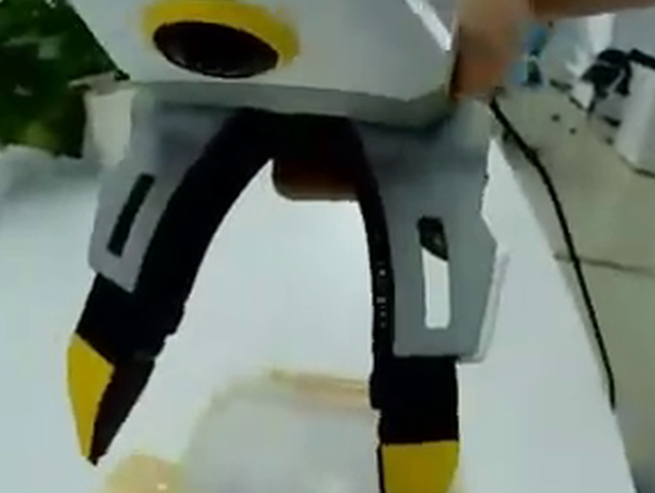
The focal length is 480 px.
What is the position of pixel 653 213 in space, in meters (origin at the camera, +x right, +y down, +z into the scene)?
(1.994, -0.305, 2.507)

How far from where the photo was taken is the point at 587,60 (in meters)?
3.332

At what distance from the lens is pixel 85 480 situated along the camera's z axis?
0.739 ft

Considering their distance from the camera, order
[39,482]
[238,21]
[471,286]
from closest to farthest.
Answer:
[238,21], [471,286], [39,482]

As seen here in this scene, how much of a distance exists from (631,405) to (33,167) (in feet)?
5.503

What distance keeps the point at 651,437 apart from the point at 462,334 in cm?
153.9

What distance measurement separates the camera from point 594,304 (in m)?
1.701

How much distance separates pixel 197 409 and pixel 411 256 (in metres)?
0.211

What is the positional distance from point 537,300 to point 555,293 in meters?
0.026

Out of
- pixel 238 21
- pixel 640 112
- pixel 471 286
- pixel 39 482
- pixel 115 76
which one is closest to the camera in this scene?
pixel 238 21

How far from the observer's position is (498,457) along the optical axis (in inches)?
9.95

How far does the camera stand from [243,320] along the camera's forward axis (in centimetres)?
34.7

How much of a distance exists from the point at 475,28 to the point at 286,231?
34.6cm

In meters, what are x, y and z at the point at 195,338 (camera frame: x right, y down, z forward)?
(-0.093, 0.063, 0.328)

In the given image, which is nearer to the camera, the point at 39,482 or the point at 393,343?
the point at 393,343

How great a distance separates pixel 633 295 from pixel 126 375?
213.5 centimetres

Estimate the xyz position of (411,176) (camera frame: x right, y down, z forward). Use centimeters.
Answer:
(2.0, -1.7, 11.6)

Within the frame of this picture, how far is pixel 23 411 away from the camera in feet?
0.858

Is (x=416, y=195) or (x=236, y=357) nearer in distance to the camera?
(x=416, y=195)

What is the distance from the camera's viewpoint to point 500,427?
27.1 cm

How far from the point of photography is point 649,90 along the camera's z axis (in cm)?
271.2

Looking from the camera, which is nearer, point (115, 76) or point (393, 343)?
point (393, 343)

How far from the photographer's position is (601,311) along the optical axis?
5.466ft
